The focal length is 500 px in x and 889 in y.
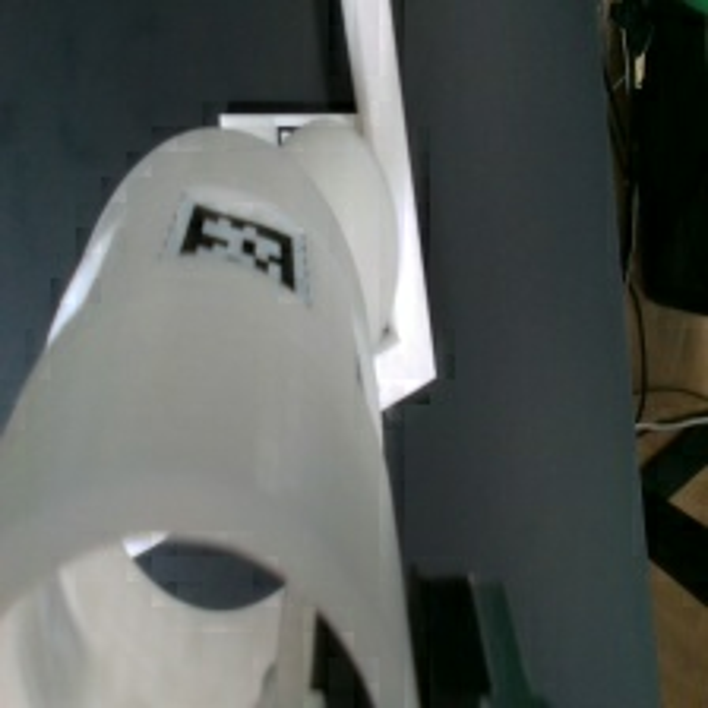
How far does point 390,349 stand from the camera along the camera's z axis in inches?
12.14

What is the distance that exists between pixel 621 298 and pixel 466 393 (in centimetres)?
12.9

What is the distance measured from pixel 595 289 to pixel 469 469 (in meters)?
0.121

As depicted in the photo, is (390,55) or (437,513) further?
(437,513)

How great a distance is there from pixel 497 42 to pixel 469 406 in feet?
0.464

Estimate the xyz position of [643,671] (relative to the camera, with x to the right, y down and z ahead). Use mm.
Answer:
(230, 147, 405)

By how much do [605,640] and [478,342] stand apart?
0.575 feet

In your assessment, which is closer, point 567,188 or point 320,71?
point 320,71

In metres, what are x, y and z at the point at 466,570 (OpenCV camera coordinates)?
(0.078, 0.091, 0.363)

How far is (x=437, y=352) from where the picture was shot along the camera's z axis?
1.136 feet

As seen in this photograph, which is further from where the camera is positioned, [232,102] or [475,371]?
[475,371]

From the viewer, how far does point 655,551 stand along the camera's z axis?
1061 mm

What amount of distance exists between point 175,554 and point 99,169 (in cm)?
13.9

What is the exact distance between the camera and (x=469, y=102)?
1.110 ft

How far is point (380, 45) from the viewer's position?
0.290 m

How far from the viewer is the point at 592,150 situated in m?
0.362

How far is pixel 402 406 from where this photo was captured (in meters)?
0.343

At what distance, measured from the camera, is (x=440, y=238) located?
341 mm

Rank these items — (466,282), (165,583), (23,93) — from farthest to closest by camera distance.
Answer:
(466,282), (165,583), (23,93)

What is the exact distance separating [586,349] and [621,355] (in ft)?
0.099

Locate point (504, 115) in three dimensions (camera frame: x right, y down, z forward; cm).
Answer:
(10.0, -9.0, 34.5)

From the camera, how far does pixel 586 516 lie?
38.2 cm

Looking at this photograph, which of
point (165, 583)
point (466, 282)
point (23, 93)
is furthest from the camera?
point (466, 282)
